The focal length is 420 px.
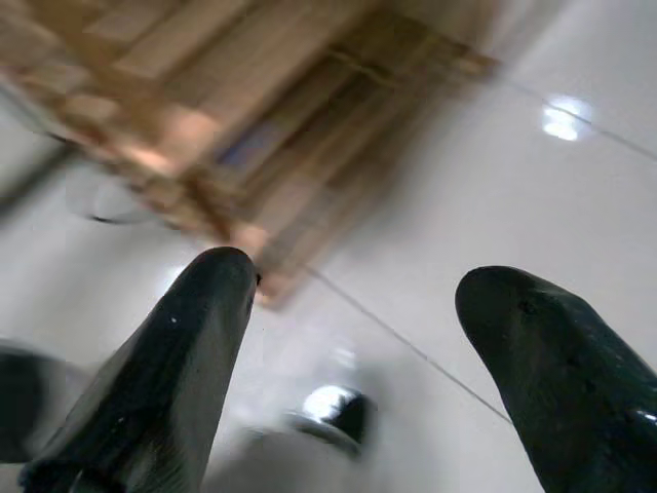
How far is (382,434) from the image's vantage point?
57.6 centimetres

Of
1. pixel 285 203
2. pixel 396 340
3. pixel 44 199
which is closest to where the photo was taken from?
pixel 285 203

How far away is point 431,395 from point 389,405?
2.44 inches

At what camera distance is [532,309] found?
0.07 metres

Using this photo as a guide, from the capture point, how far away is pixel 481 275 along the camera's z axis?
0.09 m

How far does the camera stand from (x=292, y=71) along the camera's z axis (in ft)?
1.05

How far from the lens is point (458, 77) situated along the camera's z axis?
0.84 m

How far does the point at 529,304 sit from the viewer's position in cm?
7.4

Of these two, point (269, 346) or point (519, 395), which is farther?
point (269, 346)

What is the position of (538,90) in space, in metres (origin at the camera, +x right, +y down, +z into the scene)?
(0.424, -0.306, 0.824)

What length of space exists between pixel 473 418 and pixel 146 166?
535 millimetres

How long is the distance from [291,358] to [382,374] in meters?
0.14

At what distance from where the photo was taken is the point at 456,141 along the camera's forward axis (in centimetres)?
81.8

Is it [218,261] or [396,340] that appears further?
[396,340]

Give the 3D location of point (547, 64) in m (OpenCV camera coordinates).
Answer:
(0.447, -0.364, 0.834)

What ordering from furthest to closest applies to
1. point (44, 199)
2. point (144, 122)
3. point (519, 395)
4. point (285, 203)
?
point (44, 199)
point (285, 203)
point (144, 122)
point (519, 395)

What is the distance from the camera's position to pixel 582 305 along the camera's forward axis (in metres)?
0.07

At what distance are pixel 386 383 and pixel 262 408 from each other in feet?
0.60

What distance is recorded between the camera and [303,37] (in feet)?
1.03

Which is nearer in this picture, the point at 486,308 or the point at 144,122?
the point at 486,308

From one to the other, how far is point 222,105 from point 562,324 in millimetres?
264

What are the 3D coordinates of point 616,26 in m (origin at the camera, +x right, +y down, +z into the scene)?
(0.588, -0.442, 0.839)

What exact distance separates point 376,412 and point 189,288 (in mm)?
572
